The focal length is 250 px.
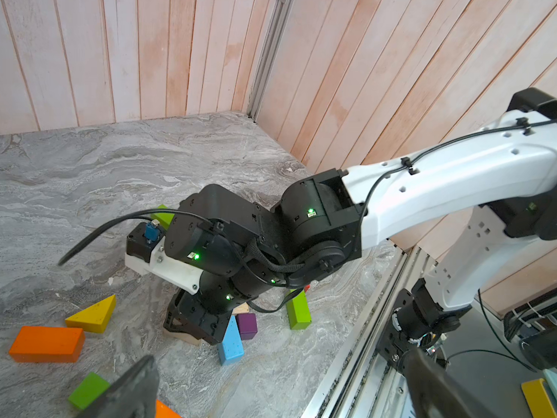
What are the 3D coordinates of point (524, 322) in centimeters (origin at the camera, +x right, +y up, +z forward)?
(61.9, -26.7, 60.9)

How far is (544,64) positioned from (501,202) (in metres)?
0.433

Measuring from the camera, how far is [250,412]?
33.1 centimetres

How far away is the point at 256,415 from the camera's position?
33.1 centimetres

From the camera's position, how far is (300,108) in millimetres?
859

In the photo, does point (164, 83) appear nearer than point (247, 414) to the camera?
No

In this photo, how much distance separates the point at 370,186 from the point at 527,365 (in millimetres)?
722

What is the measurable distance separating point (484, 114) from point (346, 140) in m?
0.342

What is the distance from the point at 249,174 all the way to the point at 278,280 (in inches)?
18.37

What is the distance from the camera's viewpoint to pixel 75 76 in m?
0.519

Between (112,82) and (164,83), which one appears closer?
(112,82)

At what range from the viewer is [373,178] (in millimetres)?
236

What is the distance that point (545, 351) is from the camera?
0.573 metres

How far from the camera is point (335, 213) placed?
0.217m

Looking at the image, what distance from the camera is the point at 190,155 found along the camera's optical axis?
638 mm

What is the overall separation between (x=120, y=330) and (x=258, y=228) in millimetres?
275

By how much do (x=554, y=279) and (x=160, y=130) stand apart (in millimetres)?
1033

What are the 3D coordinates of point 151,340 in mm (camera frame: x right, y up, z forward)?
(-177, -172, 346)

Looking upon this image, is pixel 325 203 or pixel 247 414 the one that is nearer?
pixel 325 203

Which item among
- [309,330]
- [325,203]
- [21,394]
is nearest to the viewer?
[325,203]

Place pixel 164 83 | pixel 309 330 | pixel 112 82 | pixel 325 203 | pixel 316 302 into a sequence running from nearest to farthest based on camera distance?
pixel 325 203 → pixel 309 330 → pixel 316 302 → pixel 112 82 → pixel 164 83

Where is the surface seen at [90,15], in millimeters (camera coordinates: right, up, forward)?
(-349, 336, 487)

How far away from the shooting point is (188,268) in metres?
0.275
